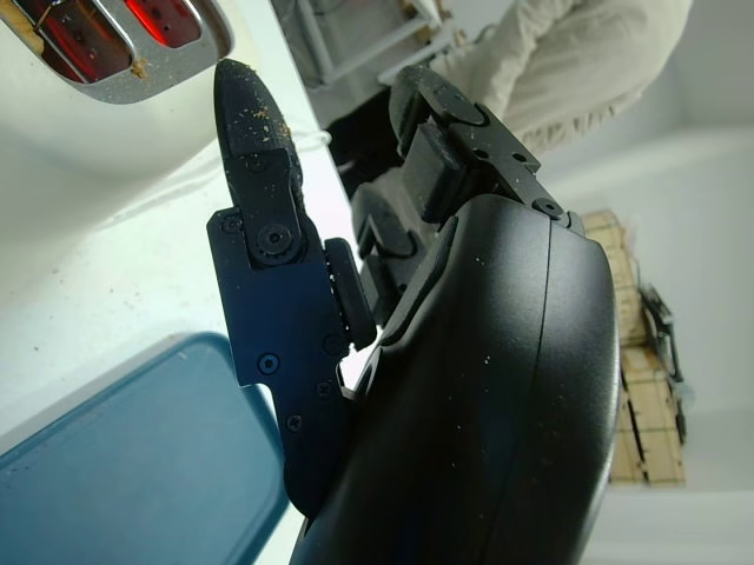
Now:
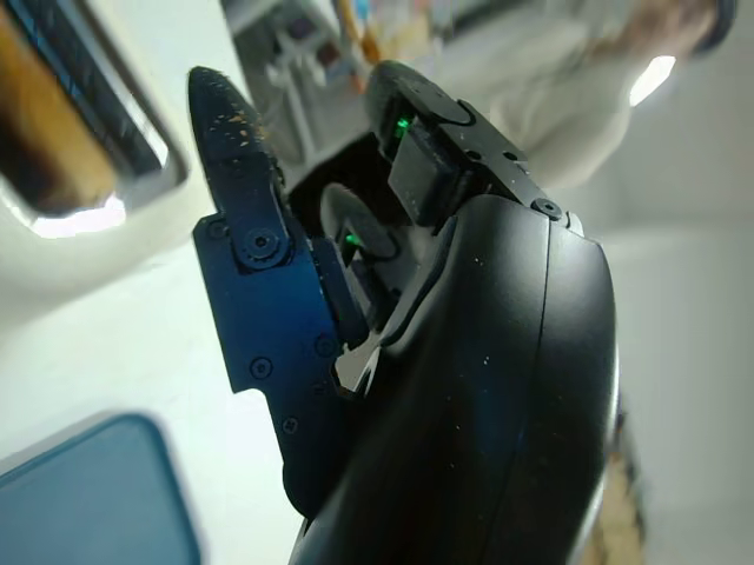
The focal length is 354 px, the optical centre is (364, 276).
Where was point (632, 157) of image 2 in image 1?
[696, 39]
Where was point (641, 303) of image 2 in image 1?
[698, 208]
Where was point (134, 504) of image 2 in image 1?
[217, 420]
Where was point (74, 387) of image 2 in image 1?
[141, 313]
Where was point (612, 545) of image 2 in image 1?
[648, 446]
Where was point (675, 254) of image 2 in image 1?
[740, 151]
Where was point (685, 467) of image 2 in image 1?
[730, 374]
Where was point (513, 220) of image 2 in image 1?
on the gripper
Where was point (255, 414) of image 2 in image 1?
hidden
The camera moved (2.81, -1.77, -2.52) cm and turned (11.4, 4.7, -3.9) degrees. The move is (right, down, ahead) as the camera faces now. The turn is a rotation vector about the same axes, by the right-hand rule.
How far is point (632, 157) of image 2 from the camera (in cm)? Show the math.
Same point in image 1: (696, 39)
Lens distortion: too large to triangulate
Depth by eye ≈ 256.1 cm
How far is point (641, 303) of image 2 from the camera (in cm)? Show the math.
Same point in image 1: (698, 208)
Lens distortion: small
With the camera's turn undone = (698, 208) rotated by (-11.4, -4.7, 3.9) degrees = (645, 301)
Disparity in x = 645 - 641 = 4 px, too small to triangulate
Depth by eye ≈ 241.4 cm
